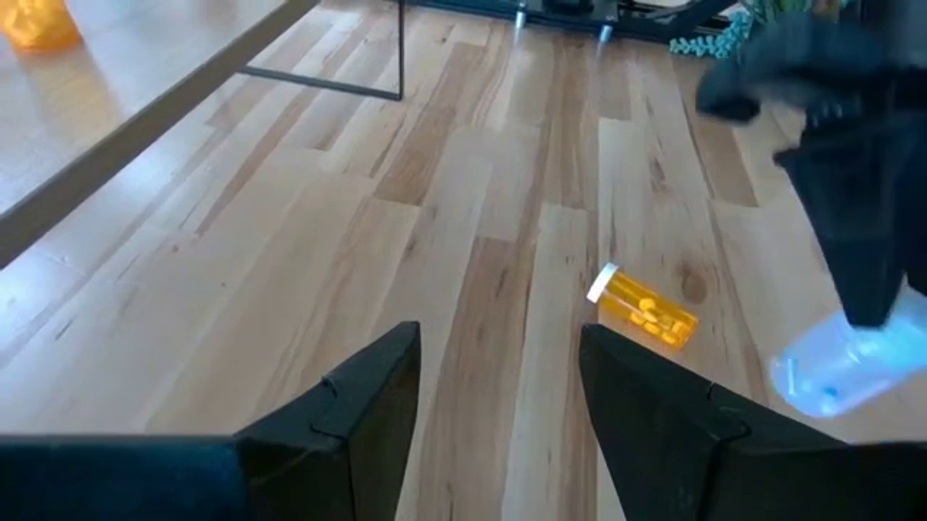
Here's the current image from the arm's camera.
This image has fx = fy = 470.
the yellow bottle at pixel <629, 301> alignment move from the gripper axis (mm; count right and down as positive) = (91, 66)
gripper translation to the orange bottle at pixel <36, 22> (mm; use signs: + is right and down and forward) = (-173, -81, 99)
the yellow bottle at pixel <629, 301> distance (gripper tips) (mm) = 204
